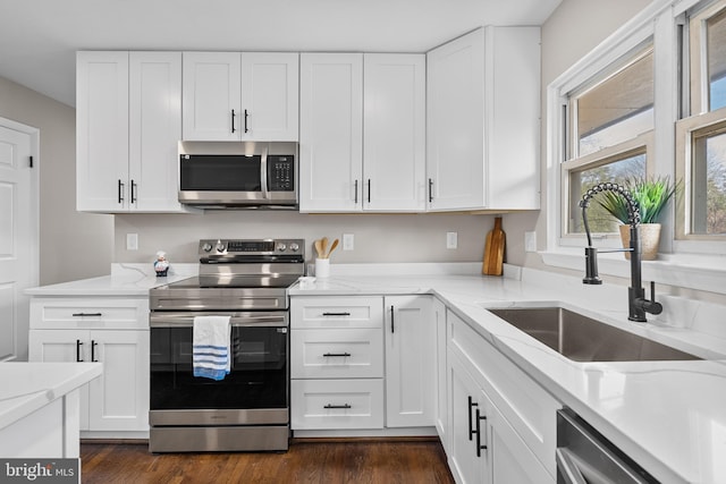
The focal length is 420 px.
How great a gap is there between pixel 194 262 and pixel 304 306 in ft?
3.58

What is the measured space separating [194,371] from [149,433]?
0.50 meters

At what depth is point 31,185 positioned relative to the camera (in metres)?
3.46

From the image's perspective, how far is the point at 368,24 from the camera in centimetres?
231

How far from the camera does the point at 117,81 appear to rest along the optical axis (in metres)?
2.61

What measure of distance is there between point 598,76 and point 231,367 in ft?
7.61

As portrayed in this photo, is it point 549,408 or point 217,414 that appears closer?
point 549,408

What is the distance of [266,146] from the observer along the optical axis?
258 centimetres

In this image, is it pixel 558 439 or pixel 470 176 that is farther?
pixel 470 176

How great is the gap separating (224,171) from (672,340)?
2.34 metres

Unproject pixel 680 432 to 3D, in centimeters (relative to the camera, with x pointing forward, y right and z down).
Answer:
(62, 47, 28)

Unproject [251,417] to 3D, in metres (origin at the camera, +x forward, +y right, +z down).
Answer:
(2.23, -0.60, 0.94)

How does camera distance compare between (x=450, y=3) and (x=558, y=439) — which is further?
(x=450, y=3)

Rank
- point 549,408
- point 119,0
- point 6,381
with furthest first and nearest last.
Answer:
1. point 119,0
2. point 549,408
3. point 6,381

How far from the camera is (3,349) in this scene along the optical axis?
3250 mm

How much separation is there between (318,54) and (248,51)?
43cm

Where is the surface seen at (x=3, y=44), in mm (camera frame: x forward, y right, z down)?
(2584, -2220, -1221)

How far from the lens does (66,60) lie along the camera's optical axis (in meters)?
2.80

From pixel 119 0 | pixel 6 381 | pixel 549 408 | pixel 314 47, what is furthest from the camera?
pixel 314 47

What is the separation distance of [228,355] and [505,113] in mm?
2027

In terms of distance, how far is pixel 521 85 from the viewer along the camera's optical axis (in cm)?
241

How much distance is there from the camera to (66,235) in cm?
386

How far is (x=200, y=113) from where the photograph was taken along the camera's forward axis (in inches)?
103
